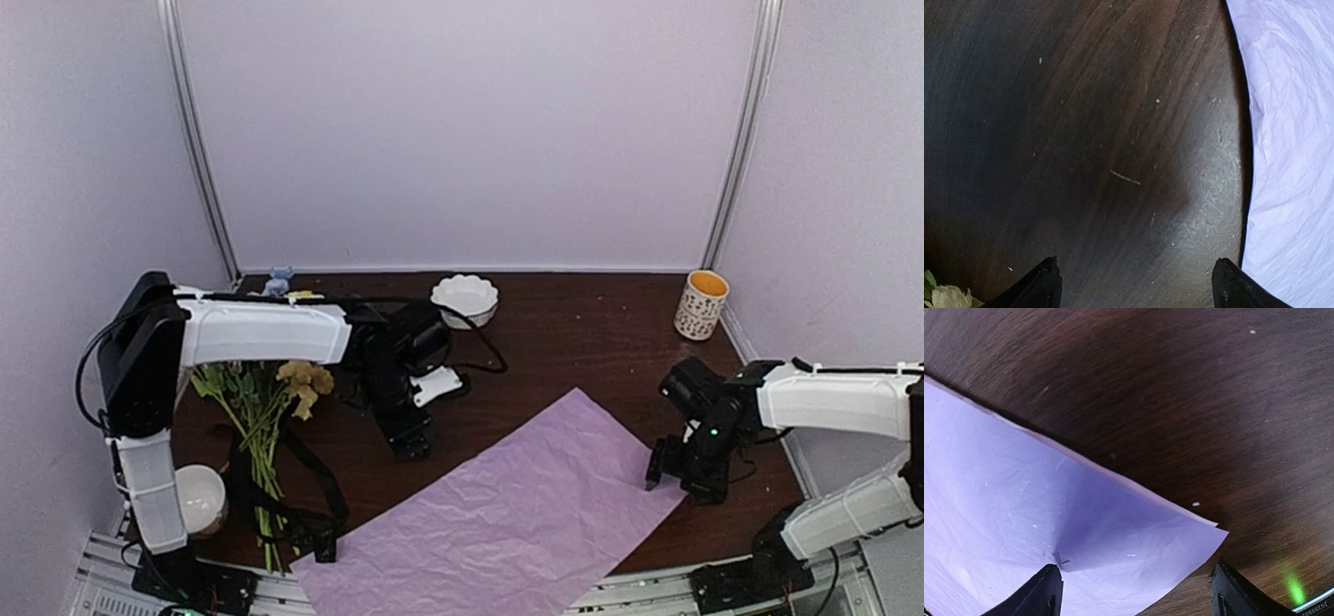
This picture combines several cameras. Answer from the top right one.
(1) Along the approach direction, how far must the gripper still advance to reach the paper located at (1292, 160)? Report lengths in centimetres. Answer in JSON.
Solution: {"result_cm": 4.0}
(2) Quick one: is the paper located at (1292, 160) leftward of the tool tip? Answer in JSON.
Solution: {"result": false}
